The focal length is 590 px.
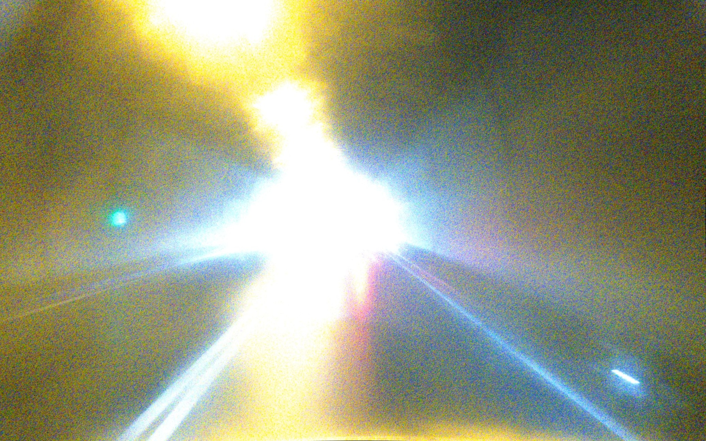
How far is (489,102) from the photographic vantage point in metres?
14.1

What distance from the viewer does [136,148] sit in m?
18.5

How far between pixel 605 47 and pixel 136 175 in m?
15.1

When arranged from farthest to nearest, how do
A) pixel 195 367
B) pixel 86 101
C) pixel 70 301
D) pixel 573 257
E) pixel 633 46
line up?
1. pixel 86 101
2. pixel 70 301
3. pixel 573 257
4. pixel 633 46
5. pixel 195 367

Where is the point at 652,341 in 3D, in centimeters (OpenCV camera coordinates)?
(327, 132, 661)

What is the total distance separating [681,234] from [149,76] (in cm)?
1254

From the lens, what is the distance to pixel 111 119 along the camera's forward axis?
16.0 m

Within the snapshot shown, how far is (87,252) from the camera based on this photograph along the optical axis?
15.2 m

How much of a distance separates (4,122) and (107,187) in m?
5.23

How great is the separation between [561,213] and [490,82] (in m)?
4.23

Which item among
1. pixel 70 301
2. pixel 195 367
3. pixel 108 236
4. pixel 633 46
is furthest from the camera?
pixel 108 236

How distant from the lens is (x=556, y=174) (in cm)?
1066

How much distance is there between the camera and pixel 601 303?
8287 millimetres

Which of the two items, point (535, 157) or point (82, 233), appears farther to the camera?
point (82, 233)

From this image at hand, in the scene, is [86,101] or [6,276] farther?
[86,101]

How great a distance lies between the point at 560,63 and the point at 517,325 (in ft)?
14.6

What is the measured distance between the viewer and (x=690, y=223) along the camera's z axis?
6485mm

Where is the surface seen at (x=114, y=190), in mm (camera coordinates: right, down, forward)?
(-7089, -722, 17233)

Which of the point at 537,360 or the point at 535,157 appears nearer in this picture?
the point at 537,360

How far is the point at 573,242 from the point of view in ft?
32.6

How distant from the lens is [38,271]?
1282 cm

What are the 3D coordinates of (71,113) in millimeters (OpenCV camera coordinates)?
(-6862, -2361, 14173)

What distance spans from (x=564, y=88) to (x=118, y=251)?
13394 mm
